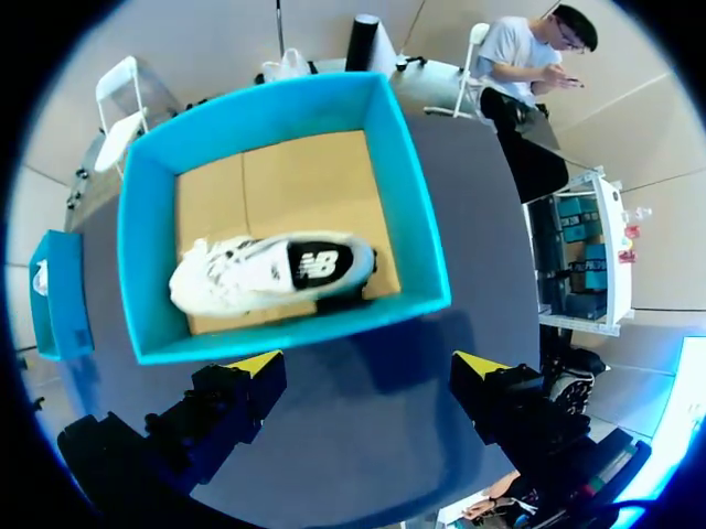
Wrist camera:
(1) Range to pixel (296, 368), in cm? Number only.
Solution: 32.3
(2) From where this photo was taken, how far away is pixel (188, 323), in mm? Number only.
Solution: 291
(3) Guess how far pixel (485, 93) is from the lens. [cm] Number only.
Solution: 73.3
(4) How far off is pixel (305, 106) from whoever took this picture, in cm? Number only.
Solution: 25.2
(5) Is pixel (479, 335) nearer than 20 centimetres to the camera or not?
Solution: No
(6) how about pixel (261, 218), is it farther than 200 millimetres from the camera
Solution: Yes
